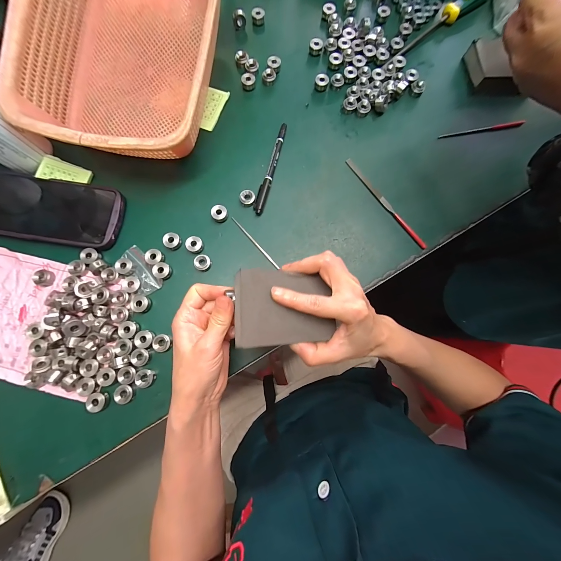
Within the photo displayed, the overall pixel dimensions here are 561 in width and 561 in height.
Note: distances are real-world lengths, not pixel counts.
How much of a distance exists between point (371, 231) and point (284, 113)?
211 millimetres

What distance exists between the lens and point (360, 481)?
7.02 inches

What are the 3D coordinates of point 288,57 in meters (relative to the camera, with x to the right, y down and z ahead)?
(0.013, -0.347, 0.376)

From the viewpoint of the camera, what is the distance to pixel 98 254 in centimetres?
29.4

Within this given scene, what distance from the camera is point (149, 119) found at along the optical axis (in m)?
0.327

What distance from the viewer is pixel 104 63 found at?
334mm

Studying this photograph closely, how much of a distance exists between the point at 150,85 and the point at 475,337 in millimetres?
624

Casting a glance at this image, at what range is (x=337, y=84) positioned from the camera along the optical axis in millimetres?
350

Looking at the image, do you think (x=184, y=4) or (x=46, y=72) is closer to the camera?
(x=46, y=72)

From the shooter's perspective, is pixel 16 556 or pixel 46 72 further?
pixel 16 556

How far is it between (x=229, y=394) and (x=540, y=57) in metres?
0.606

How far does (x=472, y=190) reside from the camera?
0.334 m

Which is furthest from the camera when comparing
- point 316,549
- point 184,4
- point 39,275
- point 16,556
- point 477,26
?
point 16,556

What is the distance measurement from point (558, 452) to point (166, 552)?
34.5 centimetres

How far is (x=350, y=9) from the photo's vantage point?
1.238ft

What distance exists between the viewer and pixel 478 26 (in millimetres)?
380

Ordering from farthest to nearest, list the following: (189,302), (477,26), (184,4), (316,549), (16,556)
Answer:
(16,556), (477,26), (184,4), (189,302), (316,549)

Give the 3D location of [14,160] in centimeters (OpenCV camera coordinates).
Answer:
(-32.4, -14.6, 29.4)

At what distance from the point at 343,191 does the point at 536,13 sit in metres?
0.199

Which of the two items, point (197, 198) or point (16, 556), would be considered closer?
point (197, 198)

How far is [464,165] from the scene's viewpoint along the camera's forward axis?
0.346m

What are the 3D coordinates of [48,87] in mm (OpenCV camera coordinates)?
(-289, -240, 299)

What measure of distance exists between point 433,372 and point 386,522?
6.28 inches
